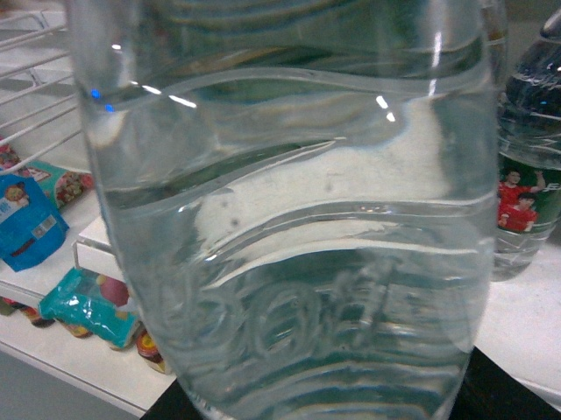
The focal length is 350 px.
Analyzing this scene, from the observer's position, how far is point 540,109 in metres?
0.19

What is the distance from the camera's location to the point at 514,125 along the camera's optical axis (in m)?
0.20

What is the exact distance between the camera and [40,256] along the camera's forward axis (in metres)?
0.64

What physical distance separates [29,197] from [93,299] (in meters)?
0.23

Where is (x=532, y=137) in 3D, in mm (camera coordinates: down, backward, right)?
(-45, -199, 140)

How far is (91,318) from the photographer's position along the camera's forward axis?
54.3 cm

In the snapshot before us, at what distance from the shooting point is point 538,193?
8.58 inches

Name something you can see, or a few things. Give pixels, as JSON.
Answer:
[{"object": "shelf", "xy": [526, 325]}, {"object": "water bottle", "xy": [289, 220]}]

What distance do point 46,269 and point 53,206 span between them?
0.12 meters

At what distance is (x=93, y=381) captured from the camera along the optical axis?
0.73m

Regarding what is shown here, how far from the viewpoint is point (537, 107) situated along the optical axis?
190 millimetres

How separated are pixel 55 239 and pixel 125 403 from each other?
0.35m

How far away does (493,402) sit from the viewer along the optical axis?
0.200 ft

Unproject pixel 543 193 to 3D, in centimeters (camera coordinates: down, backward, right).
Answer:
(-1.5, -21.7, 16.0)
